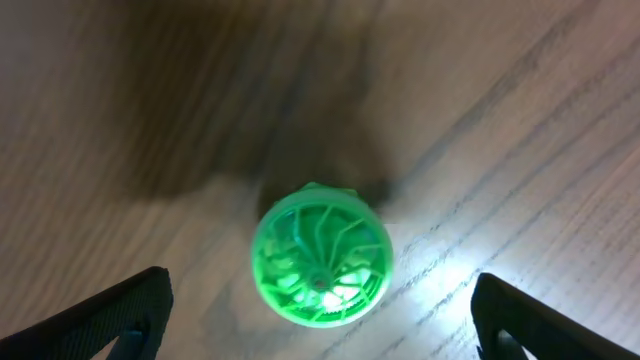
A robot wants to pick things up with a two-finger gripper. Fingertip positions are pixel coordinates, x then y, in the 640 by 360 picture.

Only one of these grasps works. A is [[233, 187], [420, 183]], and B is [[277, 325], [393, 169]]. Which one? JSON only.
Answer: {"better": "B", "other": "slips"}

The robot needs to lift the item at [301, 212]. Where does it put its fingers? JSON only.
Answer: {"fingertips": [[233, 240], [412, 252]]}

